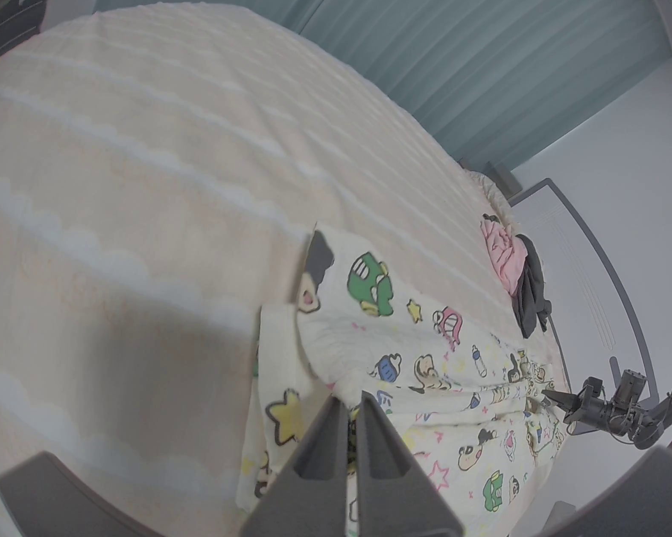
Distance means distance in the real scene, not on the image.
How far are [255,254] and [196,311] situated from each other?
4.8cm

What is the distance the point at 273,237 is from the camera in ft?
0.470

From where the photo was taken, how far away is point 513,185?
1.288m

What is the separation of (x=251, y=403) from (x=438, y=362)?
13.4 cm

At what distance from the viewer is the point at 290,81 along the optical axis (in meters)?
0.301

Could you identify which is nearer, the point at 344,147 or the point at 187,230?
the point at 187,230

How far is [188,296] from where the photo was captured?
0.318ft

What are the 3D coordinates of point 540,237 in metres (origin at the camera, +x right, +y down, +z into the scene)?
(1.269, -0.208, 1.045)

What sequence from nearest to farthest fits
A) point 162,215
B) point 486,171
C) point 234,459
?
point 234,459, point 162,215, point 486,171

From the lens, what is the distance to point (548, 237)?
3.293 ft

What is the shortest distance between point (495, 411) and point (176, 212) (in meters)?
0.320

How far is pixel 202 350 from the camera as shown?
0.090 m

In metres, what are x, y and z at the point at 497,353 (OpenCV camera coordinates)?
(0.194, 0.102, 0.215)

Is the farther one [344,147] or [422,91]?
[422,91]

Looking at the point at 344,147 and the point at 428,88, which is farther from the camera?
the point at 428,88

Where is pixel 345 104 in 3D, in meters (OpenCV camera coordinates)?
(0.015, -0.333, 0.391)

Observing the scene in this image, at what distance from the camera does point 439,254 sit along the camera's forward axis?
288 millimetres

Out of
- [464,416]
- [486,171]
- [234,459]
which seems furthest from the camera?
[486,171]

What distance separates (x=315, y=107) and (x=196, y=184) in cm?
26.2

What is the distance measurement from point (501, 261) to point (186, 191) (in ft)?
2.026

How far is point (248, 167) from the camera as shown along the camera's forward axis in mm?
159

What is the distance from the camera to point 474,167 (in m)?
1.475

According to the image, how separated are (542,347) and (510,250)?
37.7 cm
